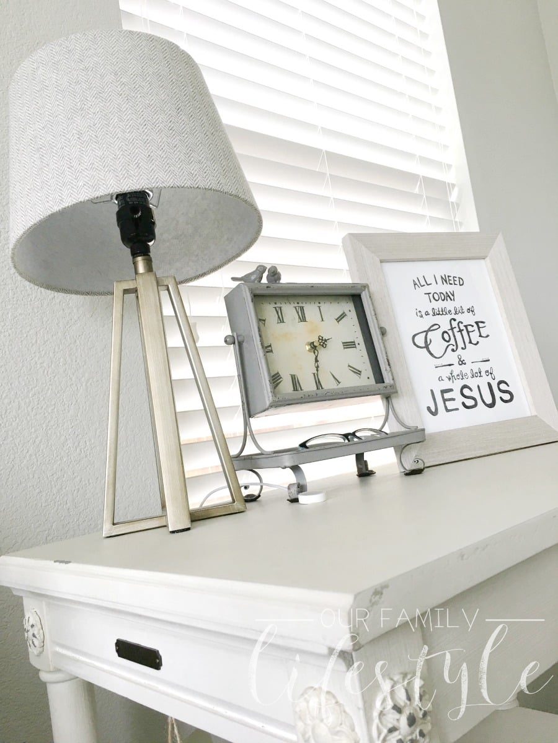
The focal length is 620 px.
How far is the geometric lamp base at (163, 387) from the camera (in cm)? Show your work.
Edges: (170, 276), (170, 532)
True size ≈ 27.1 cm
Size in the image = 532 - 276 = 256 px
Distance = focal length × true size / size in the image = 620 × 27.1 / 256 = 65.6 cm
